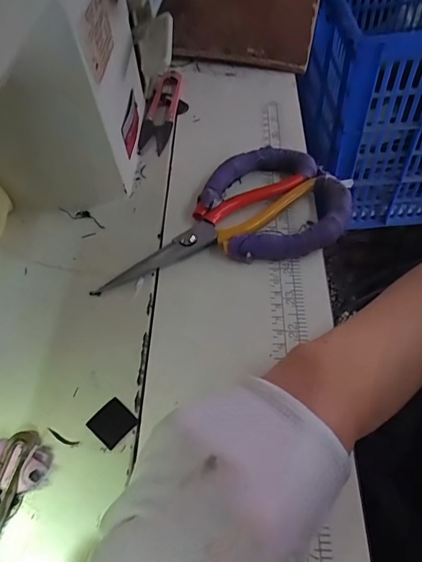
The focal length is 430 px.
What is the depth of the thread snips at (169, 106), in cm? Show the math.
Edge pixels: (174, 70), (139, 154)
True size ~ 8.8 cm
Size in the image = sqrt((174 - 139)**2 + (154 - 70)**2) = 91 px
Depth = focal length * true size / size in the image = 430 * 8.8 / 91 = 41.6 cm
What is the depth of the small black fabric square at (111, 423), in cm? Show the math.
Edge pixels: (127, 408), (97, 438)
True size ~ 2.4 cm
Size in the image = sqrt((127 - 97)**2 + (438 - 408)**2) = 42 px
Depth = focal length * true size / size in the image = 430 * 2.4 / 42 = 24.6 cm
